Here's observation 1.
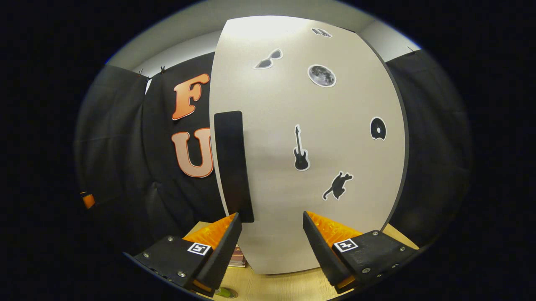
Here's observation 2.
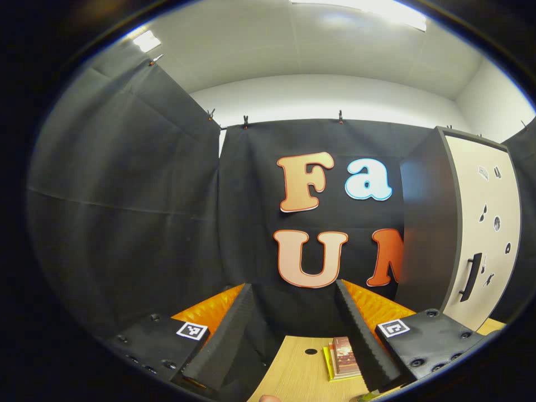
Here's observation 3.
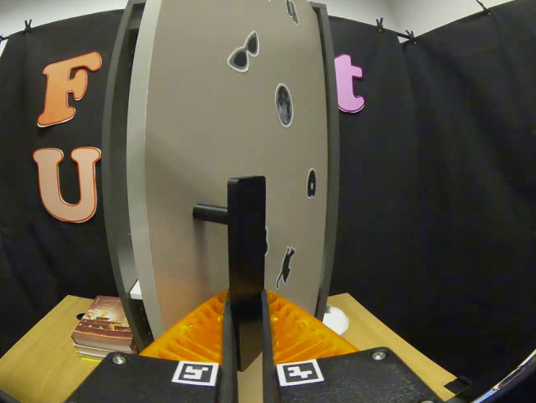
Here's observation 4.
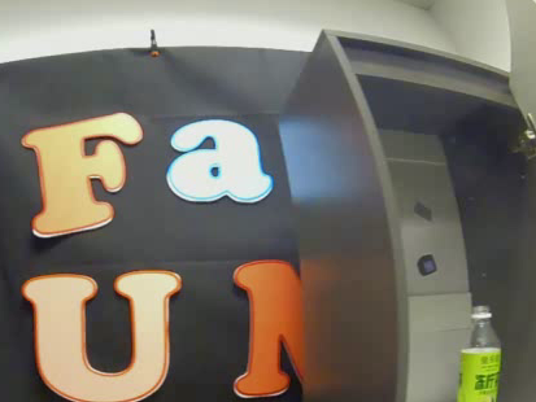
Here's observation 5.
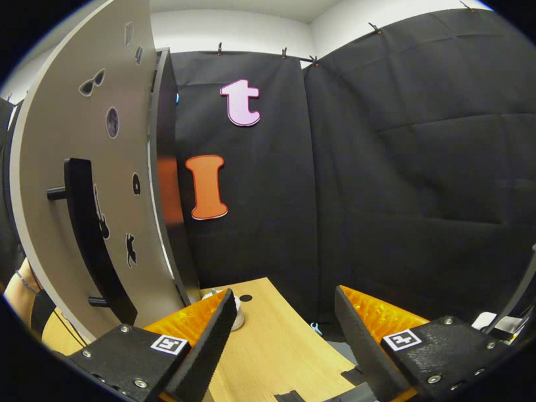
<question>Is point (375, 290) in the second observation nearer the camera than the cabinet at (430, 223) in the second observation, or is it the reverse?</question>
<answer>The nearer one is the cabinet at (430, 223) in the second observation.</answer>
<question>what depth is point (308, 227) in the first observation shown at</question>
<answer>About 0.130 m.</answer>
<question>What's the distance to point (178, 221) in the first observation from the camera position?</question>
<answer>0.661 m.</answer>
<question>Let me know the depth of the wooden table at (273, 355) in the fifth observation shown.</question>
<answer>Roughly 0.473 m from the viewpoint.</answer>
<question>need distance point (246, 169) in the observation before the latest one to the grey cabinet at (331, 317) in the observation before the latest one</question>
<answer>That's roughly 0.501 m.</answer>
